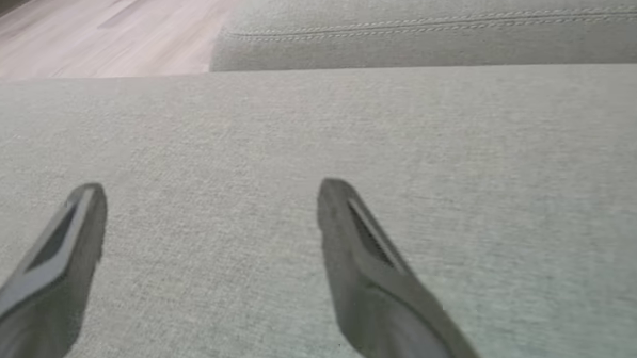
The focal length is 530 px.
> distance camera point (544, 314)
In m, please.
0.159
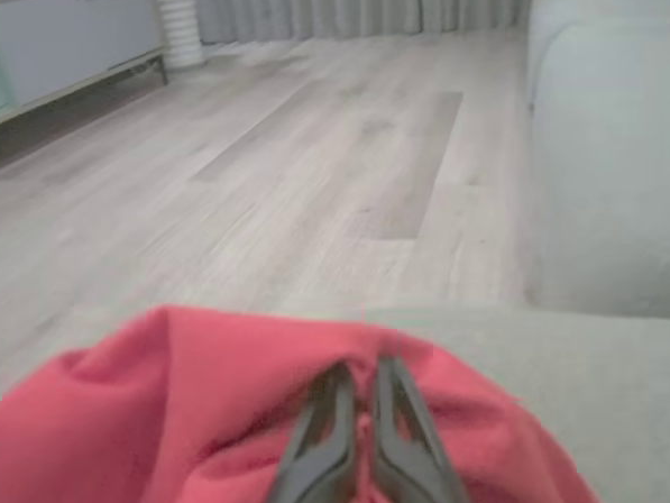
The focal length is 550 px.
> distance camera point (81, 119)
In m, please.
2.433
